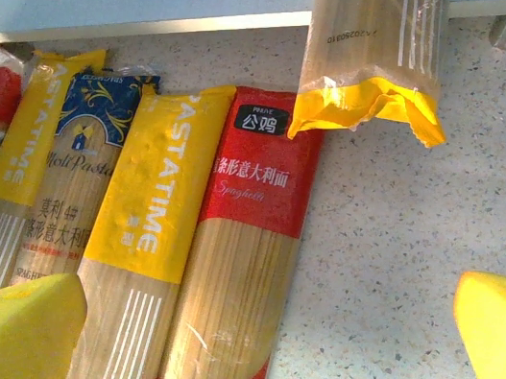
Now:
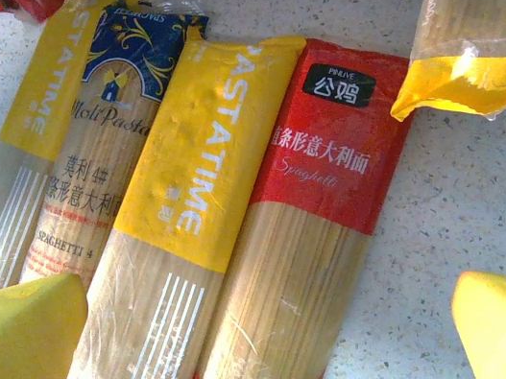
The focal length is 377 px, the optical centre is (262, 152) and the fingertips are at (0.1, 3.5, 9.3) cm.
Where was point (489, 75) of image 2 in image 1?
[346, 99]
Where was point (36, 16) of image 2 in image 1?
[18, 88]
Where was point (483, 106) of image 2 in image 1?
[349, 123]
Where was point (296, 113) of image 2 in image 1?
[229, 145]
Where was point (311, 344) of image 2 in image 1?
[253, 335]
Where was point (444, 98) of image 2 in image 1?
[321, 119]
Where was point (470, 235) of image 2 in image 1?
[379, 231]
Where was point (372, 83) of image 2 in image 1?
[286, 116]
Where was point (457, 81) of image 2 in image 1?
[328, 106]
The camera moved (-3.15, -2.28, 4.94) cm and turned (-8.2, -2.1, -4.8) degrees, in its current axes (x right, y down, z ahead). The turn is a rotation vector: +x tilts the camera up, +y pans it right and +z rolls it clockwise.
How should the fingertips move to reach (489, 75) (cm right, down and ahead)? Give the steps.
Same point in image 1: (346, 99)
Lens distortion: small
Corrected for the turn = (346, 99) rotated by (8.2, 2.1, 4.8) degrees = (370, 50)
Disparity in x = 370 - 489 = -119 px
Pixels from centre = 370 - 262 = 108 px
Depth = (focal length * move right - pixels from centre * move ahead) / disparity = (377 * (-3.15) - 108 * 4.94) / (-119) = (-1187.55 - 533.52) / (-119) = -1721.07 / (-119) = 14.5 cm
Right of the camera = (x - centre x) * depth / focal length = (489 - 262) * 14.5 / 377 = 8.7 cm
Down from the camera = (y - centre y) * depth / focal length = (75 - 152) * 14.5 / 377 = -3.0 cm
From the fingertips = (right, down, depth) - fingertips = (8.7, -3.0, 14.5) - (0.1, 3.5, 9.3) = (8.6, -6.5, 5.2) cm
Between the fingers? no
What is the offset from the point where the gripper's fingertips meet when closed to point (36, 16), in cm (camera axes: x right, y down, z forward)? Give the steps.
Same point in image 1: (18, 88)
Lens distortion: small
Corrected for the turn = (18, 88) rotated by (8.2, 2.1, 4.8) degrees = (37, 13)
Disparity in y = 13 - 16 = -3 px, too small to triangulate
Depth by eye ~ 23.5 cm
Right of the camera ~ -14.3 cm
Down from the camera ~ -8.6 cm
From the fingertips = (right, down, depth) - fingertips = (-14.3, -8.6, 23.5) - (0.1, 3.5, 9.3) = (-14.4, -12.1, 14.2) cm
Between the fingers? no
